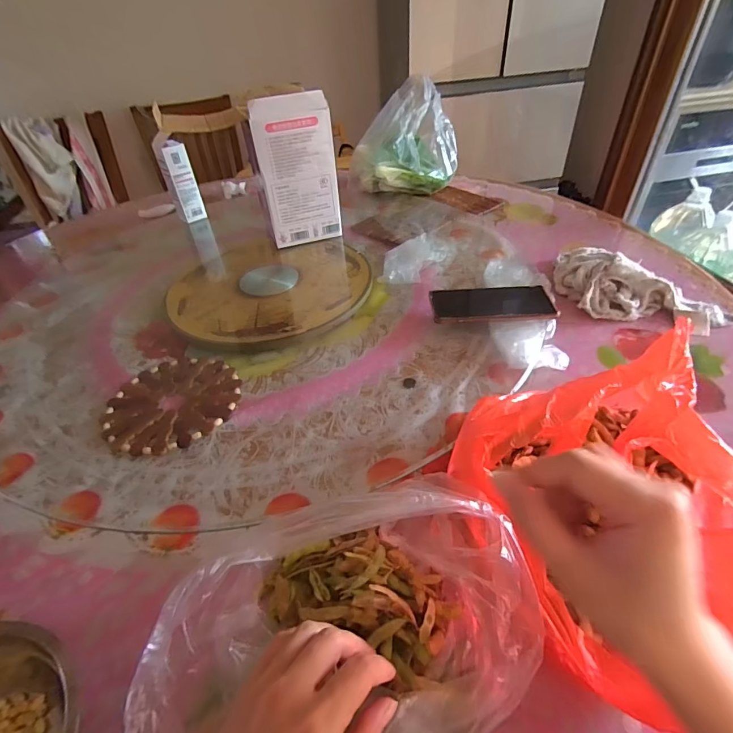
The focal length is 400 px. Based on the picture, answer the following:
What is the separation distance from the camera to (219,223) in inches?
35.20

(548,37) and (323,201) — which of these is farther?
(548,37)

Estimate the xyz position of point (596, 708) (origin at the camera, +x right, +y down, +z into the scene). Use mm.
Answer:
(157, 233, 274)

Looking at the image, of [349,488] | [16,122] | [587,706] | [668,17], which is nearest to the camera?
[587,706]

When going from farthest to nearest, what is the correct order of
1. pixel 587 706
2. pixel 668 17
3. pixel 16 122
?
pixel 16 122
pixel 668 17
pixel 587 706

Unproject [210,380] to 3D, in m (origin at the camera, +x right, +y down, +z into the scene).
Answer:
(-0.199, 0.018, 0.513)

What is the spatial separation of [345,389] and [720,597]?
14.39 inches

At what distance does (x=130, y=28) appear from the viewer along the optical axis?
153.1 cm

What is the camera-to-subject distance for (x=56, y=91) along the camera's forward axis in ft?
4.84

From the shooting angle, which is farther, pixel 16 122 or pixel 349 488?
pixel 16 122

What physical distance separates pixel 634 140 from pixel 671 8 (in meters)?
0.36

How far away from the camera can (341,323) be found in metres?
0.57

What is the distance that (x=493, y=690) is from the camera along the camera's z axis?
0.25m

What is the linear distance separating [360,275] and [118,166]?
148.4 centimetres

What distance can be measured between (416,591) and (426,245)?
57.8 cm

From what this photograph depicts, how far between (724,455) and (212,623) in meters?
0.39

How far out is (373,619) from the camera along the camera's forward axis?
291 mm

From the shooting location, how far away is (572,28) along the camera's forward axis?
1.81m

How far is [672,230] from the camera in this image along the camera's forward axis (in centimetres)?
162.1

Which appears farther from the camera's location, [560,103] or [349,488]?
[560,103]

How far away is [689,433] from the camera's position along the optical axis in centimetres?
30.2

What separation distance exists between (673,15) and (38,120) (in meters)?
2.17

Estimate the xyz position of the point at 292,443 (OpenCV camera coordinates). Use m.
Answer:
(-0.082, 0.084, 0.442)
